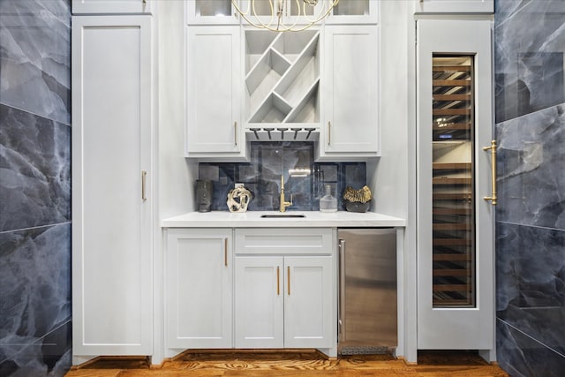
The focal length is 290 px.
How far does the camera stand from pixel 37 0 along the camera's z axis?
1421 millimetres

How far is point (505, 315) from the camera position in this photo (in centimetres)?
163

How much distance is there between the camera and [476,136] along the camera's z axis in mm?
1691

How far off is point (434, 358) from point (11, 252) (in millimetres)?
2293

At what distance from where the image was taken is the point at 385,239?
171 centimetres

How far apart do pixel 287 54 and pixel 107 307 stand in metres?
2.08

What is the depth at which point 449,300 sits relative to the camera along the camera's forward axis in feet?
5.64

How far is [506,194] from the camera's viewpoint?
161 centimetres

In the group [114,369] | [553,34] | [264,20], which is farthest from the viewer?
[264,20]

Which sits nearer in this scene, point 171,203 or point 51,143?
point 51,143

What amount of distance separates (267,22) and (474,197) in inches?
67.5

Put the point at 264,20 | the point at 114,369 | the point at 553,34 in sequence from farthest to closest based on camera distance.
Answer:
the point at 264,20
the point at 114,369
the point at 553,34

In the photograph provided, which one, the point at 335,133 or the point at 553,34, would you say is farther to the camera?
the point at 335,133

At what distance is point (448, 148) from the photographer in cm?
171

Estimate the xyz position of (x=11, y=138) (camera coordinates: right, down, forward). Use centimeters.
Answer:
(-118, -22, 128)

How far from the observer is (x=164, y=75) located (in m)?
1.77

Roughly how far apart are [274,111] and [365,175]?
897mm

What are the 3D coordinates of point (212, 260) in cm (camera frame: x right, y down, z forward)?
(-41, 42, 171)

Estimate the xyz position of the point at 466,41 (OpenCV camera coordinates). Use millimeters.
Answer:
(1052, -843, 1682)

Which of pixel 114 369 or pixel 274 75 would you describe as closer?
pixel 114 369

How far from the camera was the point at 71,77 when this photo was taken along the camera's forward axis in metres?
1.65

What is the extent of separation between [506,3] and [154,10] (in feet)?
6.37

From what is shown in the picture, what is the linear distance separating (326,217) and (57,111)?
1618 millimetres
